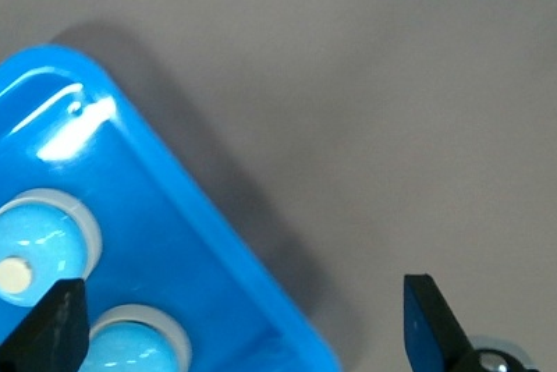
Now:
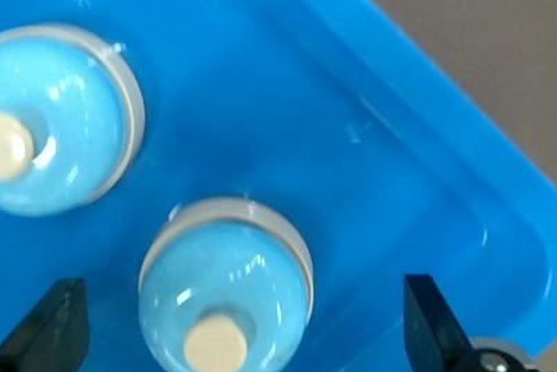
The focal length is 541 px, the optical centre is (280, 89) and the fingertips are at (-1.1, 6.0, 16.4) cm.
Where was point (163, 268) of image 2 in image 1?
[97, 344]
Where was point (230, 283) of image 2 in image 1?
[131, 363]
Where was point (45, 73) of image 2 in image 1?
[41, 230]
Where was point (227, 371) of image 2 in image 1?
out of view
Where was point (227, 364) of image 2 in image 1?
out of view
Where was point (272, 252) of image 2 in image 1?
[159, 346]
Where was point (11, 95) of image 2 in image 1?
[22, 244]
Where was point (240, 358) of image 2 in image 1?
out of view
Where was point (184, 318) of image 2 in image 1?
out of view
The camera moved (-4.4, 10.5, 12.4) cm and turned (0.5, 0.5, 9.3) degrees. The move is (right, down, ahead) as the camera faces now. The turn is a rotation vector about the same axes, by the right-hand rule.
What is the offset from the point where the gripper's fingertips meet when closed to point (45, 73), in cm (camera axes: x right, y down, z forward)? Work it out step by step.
Match in image 1: (41, 230)
Lens distortion: small
Corrected for the turn = (41, 230) rotated by (-0.5, -0.5, -9.3) degrees = (61, 273)
Parallax in y = 273 - 73 = 200 px
Pixels from centre = 273 - 89 = 184 px
Depth = (focal length * move down - pixels from centre * move ahead) / parallax = (541 * 10.5 - 184 * 12.4) / 200 = (5680.5 - 2281.6) / 200 = 3398.9 / 200 = 17.0 cm
Right of the camera = (x - centre x) * depth / focal length = (45 - 280) * 17.0 / 541 = -7.4 cm
Down from the camera = (y - centre y) * depth / focal length = (73 - 89) * 17.0 / 541 = -0.5 cm
Offset = (right, down, depth) - fingertips = (-7.4, -0.5, 17.0) - (-1.1, 6.0, 16.4) = (-6.3, -6.5, 0.6) cm
Between the fingers? no
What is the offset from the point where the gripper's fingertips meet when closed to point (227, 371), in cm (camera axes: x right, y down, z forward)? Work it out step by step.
Match in image 1: out of view, so can't triangulate
Estimated depth ~ 16.7 cm
Right of the camera = (x - centre x) * depth / focal length = (227 - 280) * 16.7 / 541 = -1.6 cm
Down from the camera = (y - centre y) * depth / focal length = (371 - 89) * 16.7 / 541 = 8.7 cm
Offset = (right, down, depth) - fingertips = (-1.6, 8.7, 16.7) - (-1.1, 6.0, 16.4) = (-0.5, 2.7, 0.3) cm
Between the fingers? no
